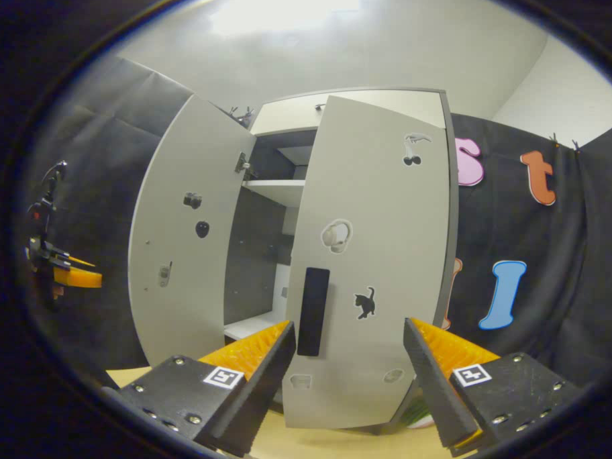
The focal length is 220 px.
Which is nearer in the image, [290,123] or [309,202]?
[309,202]

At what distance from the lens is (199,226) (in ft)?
1.378

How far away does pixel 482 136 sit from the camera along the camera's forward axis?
56.9 cm

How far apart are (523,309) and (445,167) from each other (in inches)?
28.90

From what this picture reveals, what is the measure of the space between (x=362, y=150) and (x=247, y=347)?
1.056ft

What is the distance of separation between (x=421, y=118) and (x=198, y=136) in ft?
1.575

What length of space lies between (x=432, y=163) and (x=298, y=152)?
17.32 inches

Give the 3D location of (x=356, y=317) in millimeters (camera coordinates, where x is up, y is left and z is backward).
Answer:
(-158, -74, -304)

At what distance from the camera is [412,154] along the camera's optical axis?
0.318m

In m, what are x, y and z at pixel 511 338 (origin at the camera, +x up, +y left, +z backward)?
(-0.492, -0.757, -0.428)

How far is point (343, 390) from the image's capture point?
294 millimetres

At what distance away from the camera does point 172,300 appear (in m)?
0.346

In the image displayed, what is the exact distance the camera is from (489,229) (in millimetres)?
540

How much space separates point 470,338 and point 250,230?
2.874 feet

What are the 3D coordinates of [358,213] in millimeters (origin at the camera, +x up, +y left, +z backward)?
(28, -77, -308)

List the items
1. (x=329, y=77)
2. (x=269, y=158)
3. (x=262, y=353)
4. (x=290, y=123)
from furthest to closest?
(x=329, y=77) > (x=269, y=158) > (x=290, y=123) > (x=262, y=353)

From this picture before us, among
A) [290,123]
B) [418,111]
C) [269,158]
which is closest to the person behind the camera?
[418,111]

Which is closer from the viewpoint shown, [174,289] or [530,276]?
[174,289]

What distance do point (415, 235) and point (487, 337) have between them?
0.680m

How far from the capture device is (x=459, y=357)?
0.069 m

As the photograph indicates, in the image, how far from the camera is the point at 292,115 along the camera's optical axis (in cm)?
51.2

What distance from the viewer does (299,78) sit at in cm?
168.2
